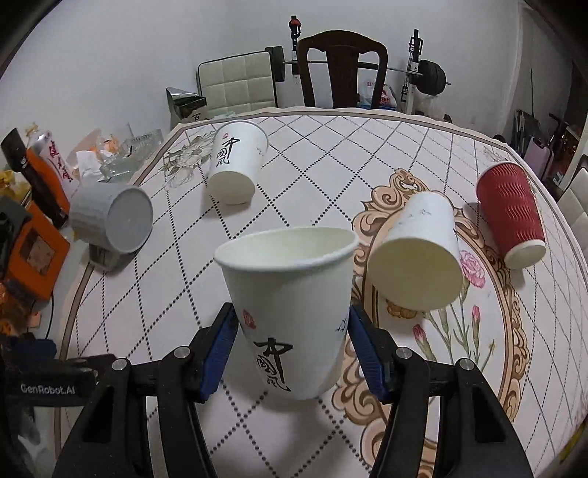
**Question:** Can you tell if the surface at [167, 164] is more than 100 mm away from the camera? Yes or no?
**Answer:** yes

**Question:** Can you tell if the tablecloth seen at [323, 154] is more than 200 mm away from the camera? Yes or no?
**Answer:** yes

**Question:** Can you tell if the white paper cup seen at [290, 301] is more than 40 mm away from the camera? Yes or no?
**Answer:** yes

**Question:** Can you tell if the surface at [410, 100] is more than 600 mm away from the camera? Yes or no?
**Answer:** yes

